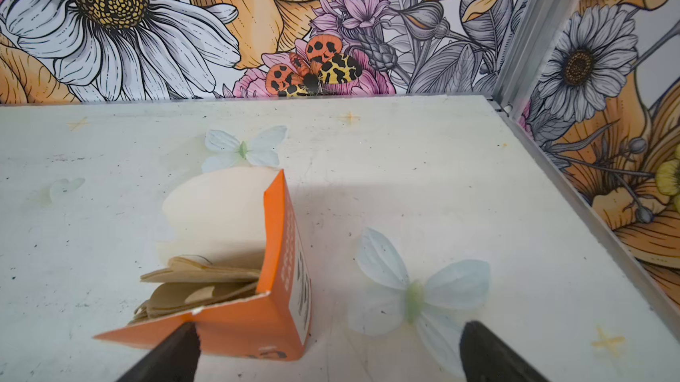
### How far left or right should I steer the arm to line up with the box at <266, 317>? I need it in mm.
23mm to the left

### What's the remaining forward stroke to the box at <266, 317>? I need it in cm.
0.9cm

